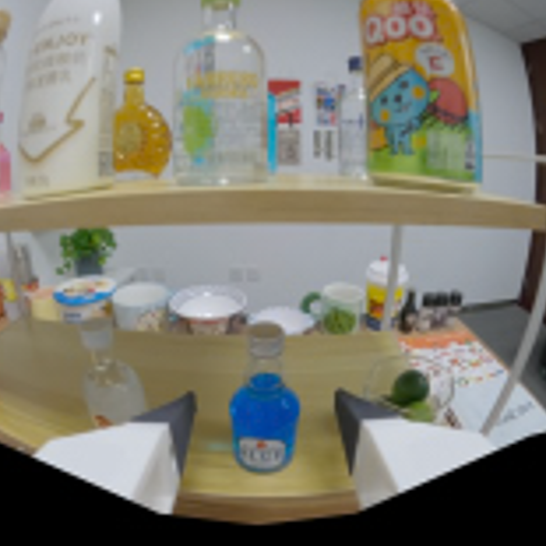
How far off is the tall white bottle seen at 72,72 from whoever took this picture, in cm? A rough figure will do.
9cm
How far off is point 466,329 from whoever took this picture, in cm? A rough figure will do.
62cm
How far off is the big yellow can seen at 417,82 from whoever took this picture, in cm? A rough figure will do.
9cm
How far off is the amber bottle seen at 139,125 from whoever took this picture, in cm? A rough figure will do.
20cm
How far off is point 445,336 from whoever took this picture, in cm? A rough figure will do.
60cm
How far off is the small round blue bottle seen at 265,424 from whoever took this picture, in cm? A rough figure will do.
15cm
